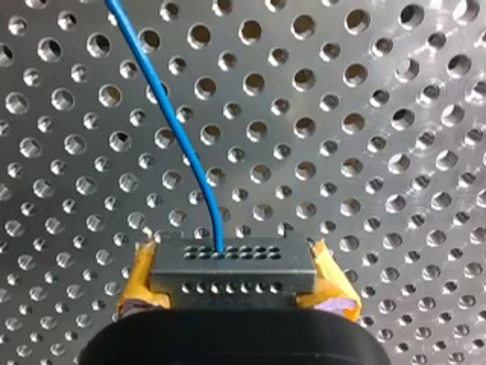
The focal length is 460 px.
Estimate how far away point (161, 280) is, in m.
0.115
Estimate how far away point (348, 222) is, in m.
0.216
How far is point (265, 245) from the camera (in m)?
0.125
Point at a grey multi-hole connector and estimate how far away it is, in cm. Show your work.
Pixel: (251, 277)
Endpoints: (152, 272), (314, 270)
Apparent size = sqrt((314 - 152)^2 + (272 - 270)^2) = 162 px
Physical size: about 4.0 cm
Depth = focal length * physical size / apparent size = 460 * 4.0 / 162 = 11.4 cm
